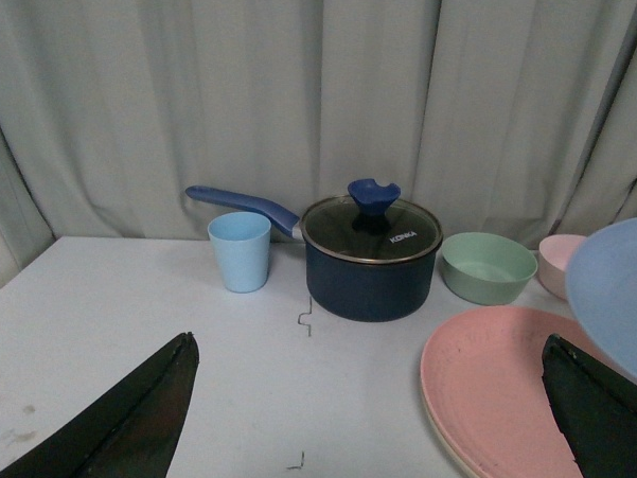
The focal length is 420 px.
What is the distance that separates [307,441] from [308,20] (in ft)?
1.412

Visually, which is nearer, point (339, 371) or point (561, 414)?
point (561, 414)

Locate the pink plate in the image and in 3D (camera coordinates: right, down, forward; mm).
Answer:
(493, 390), at (167, 145, 398)

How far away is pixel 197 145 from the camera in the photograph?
559mm

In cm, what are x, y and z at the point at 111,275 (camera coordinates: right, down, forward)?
(-28.2, 4.9, 57.6)

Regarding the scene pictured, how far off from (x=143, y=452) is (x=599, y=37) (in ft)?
1.928

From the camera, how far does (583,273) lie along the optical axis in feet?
1.269

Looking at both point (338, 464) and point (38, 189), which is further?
point (38, 189)

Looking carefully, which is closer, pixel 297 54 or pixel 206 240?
pixel 297 54

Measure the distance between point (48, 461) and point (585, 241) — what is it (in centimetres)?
45.9

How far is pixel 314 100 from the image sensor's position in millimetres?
517

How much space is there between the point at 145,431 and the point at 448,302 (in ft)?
1.635

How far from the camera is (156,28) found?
0.476 meters

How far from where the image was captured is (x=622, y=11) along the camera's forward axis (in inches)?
17.77

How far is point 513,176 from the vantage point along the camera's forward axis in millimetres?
573

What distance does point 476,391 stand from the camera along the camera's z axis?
39.6 cm

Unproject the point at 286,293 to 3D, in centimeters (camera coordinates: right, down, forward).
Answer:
(-4.1, 7.0, 54.8)

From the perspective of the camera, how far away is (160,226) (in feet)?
2.088
